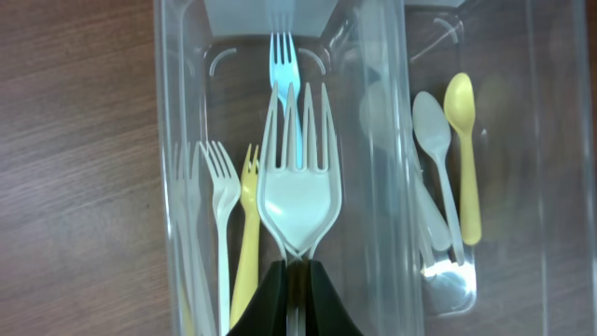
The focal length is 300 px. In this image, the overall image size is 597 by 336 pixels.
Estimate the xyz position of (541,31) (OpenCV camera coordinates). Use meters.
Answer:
(0.248, -0.140, 0.306)

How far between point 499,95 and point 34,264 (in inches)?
17.29

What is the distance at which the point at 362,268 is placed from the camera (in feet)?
0.917

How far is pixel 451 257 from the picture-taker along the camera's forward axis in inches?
11.22

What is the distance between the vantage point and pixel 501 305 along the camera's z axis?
0.987 ft

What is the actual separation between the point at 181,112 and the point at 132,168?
6.1cm

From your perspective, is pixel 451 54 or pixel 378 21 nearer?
pixel 378 21

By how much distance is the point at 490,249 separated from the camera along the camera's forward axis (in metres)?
0.298

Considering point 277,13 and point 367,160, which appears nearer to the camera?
point 277,13

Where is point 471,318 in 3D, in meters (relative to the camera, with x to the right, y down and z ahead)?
(0.170, 0.148, 0.295)

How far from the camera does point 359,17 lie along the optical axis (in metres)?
0.268

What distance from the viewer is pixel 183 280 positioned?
0.253 metres

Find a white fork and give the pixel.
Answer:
(298, 190)

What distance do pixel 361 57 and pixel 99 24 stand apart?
0.724 feet

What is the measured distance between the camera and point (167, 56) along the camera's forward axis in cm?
24.4

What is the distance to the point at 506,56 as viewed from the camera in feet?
0.984

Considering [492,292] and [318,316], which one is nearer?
[318,316]

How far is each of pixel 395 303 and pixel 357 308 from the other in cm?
3.5
